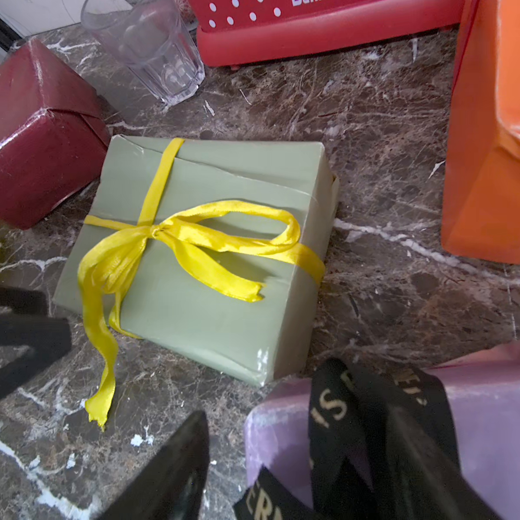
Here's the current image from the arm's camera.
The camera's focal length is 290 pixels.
Follow the gripper's pointing line: does it get within 2 inches of the tied yellow bow located at (109,264)?
No.
Ignoring left-right and up-down, how far ahead of the fingers along the tool axis is the tied yellow bow located at (109,264)?
3.6 inches.
How far laterally do the gripper fingers have to travel to be aligned with the green box located at (251,340)?
Left: 1.0 inches.
